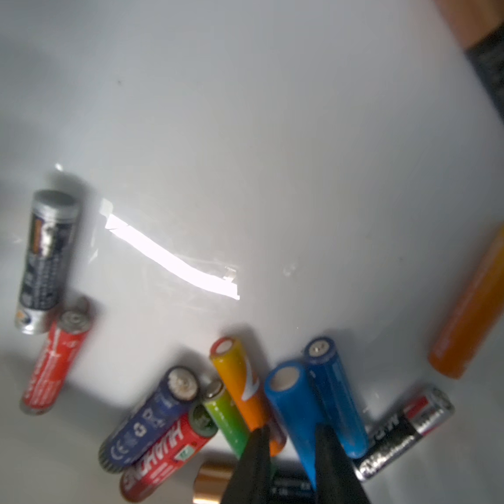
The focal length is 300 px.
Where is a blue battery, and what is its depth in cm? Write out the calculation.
Pixel: (326, 369)
Edge pixels: (314, 339), (357, 457)
Size in the image = sqrt((357 - 314)^2 + (457 - 339)^2) = 126 px
Actual size ≈ 4.1 cm
Depth = focal length * actual size / size in the image = 300 * 4.1 / 126 = 9.8 cm
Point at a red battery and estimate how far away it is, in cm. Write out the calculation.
Pixel: (191, 431)
Edge pixels: (155, 443), (179, 468)
Size in the image = sqrt((179 - 155)^2 + (468 - 443)^2) = 35 px
Actual size ≈ 1.2 cm
Depth = focal length * actual size / size in the image = 300 * 1.2 / 35 = 10.3 cm
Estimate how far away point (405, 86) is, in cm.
6.6
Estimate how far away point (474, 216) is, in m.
0.077
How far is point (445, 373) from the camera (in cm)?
9.1
